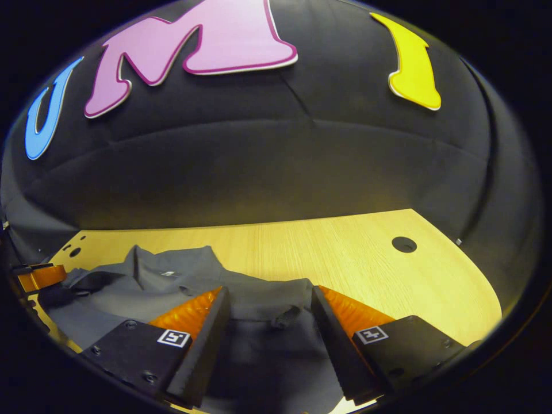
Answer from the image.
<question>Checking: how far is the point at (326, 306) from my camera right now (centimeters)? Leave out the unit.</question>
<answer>10.6</answer>
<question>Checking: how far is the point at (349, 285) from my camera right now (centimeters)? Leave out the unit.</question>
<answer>23.8</answer>
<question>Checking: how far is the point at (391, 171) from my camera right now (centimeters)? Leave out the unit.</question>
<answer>32.0</answer>
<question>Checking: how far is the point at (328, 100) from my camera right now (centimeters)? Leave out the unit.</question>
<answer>22.3</answer>
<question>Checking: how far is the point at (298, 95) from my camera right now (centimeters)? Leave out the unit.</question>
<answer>21.6</answer>
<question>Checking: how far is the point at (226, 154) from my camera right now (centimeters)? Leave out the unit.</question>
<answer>27.2</answer>
